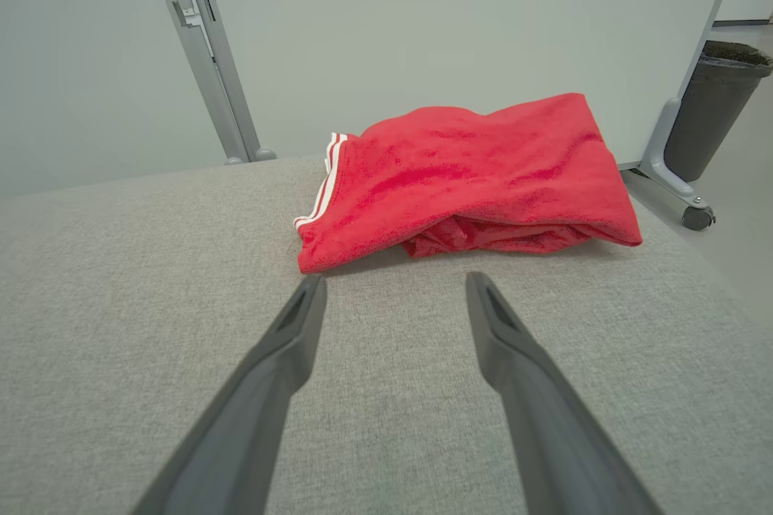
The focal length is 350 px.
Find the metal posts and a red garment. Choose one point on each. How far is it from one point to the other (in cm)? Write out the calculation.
Metal posts: pixel (215, 79), depth ≈ 60.3 cm
Red garment: pixel (468, 165), depth ≈ 22.9 cm
Gap across the image ≈ 42.1 cm
Depth gap = 60.3 - 22.9 = 37.4 cm
Total distance = √(gap across the image² + depth gap²) = √(42.1² + 37.4²) = 56.3 cm
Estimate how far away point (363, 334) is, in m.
0.186
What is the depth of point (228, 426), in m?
0.060
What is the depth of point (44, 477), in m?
0.150
